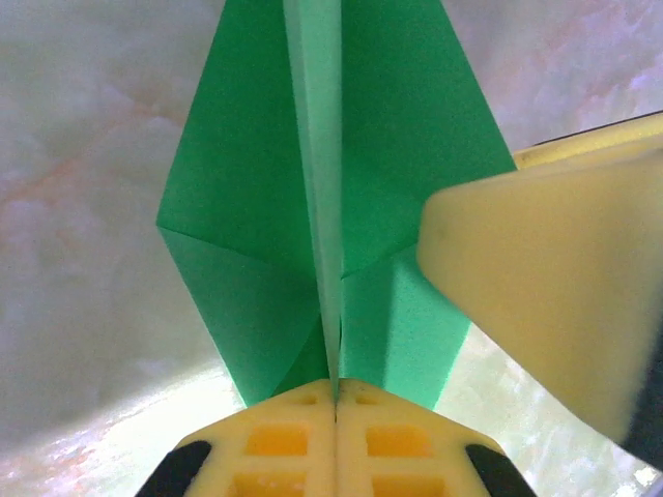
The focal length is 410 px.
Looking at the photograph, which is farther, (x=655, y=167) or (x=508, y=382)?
(x=508, y=382)

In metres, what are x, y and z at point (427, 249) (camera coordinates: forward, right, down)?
(0.075, 0.018, 0.000)

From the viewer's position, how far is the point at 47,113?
89 mm

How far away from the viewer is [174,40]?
0.098m

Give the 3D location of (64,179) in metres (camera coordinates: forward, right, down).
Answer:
(0.092, -0.061, -0.016)

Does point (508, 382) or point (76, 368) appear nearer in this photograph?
point (76, 368)

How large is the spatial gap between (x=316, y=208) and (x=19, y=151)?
0.225 ft

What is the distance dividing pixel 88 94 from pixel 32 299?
0.049 metres

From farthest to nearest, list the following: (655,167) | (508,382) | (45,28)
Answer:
(508,382) → (45,28) → (655,167)

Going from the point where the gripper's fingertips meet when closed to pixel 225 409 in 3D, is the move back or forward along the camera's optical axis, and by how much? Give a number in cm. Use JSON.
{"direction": "forward", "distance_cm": 2.2}

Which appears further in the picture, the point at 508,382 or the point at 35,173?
the point at 508,382

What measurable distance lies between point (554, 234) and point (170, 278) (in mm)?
89

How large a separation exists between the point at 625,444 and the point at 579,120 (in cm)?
16.4

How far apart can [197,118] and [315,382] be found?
0.060m

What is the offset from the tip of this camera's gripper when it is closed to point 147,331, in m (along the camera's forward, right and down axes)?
(0.010, -0.049, -0.008)

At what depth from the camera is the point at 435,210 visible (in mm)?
71

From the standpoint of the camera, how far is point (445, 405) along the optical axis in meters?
0.159

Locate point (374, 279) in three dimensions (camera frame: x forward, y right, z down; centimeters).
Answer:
(8.9, 0.9, 0.7)

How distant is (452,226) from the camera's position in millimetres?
67

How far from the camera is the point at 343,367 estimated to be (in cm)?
9.6

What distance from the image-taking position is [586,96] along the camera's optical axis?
174 mm

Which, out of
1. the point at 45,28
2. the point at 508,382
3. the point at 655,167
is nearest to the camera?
the point at 655,167

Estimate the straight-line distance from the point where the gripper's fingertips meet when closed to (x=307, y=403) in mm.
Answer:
18

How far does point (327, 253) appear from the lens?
7.8 cm

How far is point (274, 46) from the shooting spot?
0.264 ft

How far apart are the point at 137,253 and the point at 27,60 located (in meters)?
0.047

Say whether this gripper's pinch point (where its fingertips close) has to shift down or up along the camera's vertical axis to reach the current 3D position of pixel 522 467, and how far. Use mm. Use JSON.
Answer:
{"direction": "down", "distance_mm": 73}
